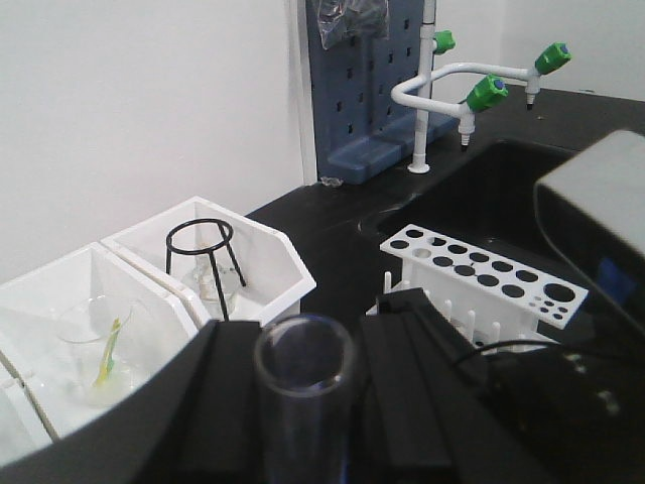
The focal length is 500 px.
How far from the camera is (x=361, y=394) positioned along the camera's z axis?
9.3 cm

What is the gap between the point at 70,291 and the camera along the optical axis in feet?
2.038

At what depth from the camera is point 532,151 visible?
3.559ft

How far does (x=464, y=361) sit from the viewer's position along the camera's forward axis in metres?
0.254

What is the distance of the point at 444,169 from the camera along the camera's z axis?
3.341 ft

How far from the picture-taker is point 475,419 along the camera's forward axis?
0.255 ft

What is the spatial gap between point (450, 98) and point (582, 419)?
1302mm

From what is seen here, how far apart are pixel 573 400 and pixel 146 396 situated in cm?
18.3

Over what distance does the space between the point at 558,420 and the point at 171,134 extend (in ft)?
2.173

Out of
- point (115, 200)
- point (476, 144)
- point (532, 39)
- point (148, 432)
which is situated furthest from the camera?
point (532, 39)

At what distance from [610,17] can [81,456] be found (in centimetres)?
152.0

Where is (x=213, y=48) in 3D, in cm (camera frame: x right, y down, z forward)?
(-15.7, -26.7, 75.2)

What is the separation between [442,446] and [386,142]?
100.1 cm

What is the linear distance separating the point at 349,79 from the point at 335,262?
402mm

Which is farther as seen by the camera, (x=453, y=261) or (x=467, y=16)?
(x=467, y=16)

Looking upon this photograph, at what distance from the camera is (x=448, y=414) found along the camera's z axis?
79mm

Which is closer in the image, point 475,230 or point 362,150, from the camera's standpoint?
point 362,150

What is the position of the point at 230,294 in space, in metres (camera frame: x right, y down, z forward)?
(-0.112, 0.094, 0.647)

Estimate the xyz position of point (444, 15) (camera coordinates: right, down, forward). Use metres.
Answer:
(0.318, -0.516, 1.229)

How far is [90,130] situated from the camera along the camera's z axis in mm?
649

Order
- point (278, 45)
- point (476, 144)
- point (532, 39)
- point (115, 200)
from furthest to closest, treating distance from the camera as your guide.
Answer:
point (532, 39), point (476, 144), point (278, 45), point (115, 200)

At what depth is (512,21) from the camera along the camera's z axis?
1420 millimetres
